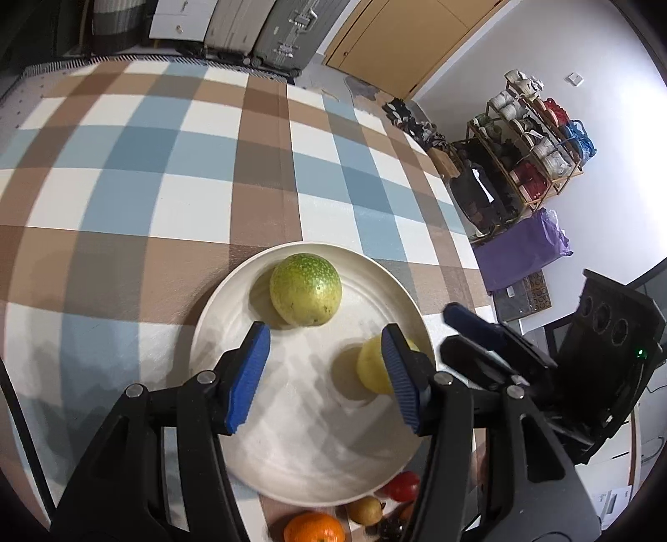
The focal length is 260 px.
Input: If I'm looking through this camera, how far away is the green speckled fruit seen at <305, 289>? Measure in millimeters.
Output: Roughly 151 millimeters.
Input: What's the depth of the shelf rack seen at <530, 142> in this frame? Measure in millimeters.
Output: About 936 millimeters.
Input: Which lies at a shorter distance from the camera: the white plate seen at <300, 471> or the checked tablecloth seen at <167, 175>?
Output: The white plate is the nearer one.
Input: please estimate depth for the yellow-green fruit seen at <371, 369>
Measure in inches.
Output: Maybe 6.5 inches.
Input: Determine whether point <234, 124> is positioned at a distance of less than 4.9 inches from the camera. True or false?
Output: False.
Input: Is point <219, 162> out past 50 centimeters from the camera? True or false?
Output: False.
